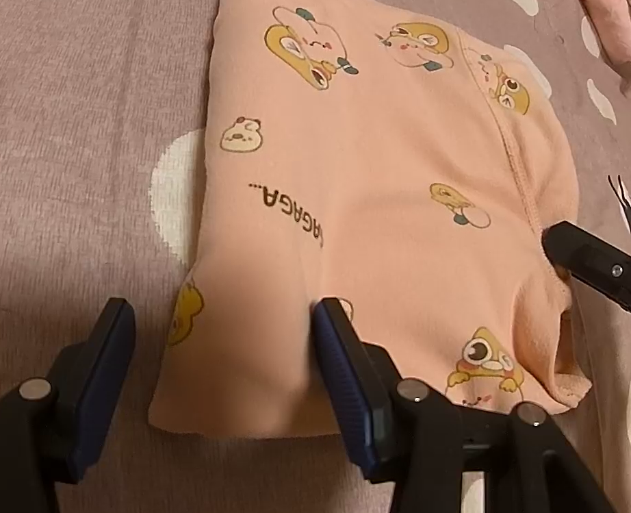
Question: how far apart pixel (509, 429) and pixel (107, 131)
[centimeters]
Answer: 16.4 cm.

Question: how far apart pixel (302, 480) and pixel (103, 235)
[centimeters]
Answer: 10.7 cm.

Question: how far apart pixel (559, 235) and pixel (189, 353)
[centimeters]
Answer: 16.1 cm.

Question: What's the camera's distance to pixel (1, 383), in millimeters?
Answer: 97 mm.

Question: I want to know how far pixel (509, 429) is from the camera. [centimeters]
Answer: 7.7 cm.

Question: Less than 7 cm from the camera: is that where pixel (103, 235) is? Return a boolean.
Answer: False

